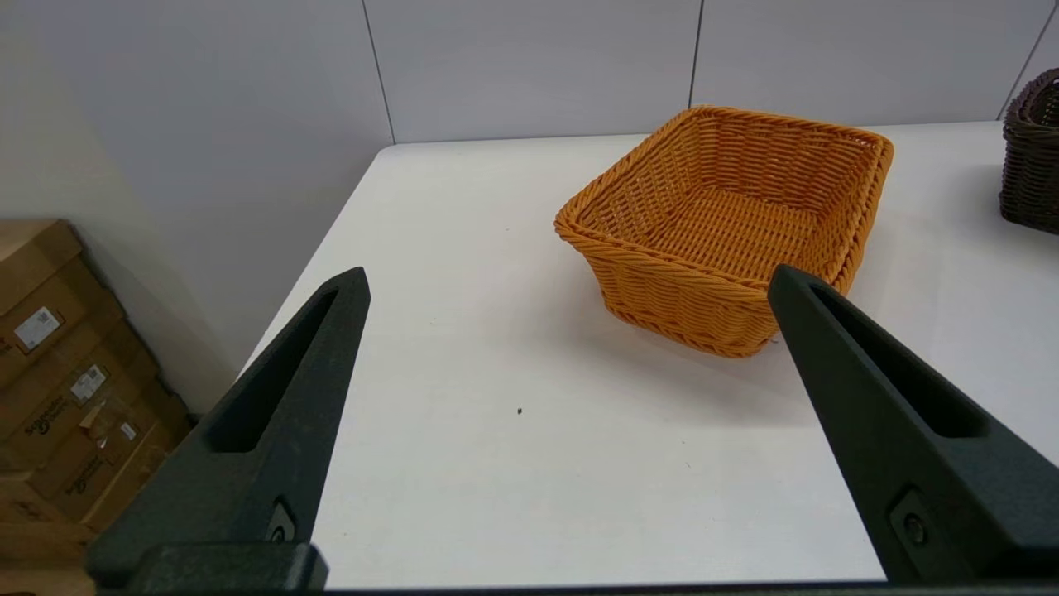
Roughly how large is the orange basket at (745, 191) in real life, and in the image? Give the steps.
True span ≈ 20.2 cm
Edge pixels: (591, 183), (860, 263)
Span in the image = √((860 − 591)² + (263 − 183)²) = 281 px
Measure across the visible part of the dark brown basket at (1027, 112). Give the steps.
True span ≈ 14.4 cm
Edge pixels: (1029, 83), (1029, 226)
Span in the image = 226 − 83 = 143 px
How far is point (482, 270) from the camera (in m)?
0.494
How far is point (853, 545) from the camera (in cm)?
28.5
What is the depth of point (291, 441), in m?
0.079
